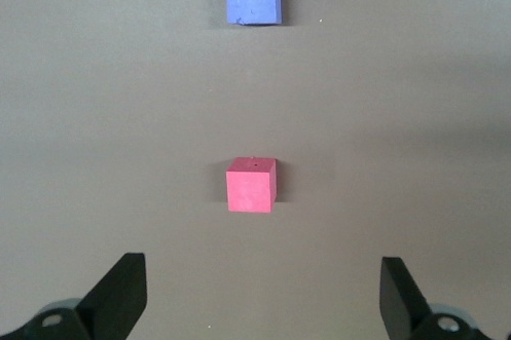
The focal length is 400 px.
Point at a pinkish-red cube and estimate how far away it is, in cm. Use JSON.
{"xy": [250, 175], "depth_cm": 53.5}
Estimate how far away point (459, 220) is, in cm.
58.5
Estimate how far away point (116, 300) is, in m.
0.124
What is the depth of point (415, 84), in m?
0.544
